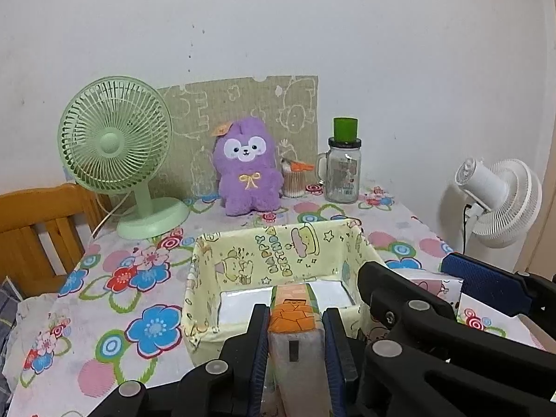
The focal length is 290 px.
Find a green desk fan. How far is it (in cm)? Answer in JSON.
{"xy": [115, 127], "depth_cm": 37.5}
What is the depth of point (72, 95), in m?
0.479
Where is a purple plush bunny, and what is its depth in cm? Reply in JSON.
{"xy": [250, 184], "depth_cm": 57.4}
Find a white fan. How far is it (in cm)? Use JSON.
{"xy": [506, 190], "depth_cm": 65.6}
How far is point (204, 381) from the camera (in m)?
0.067
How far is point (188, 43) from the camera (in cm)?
50.8
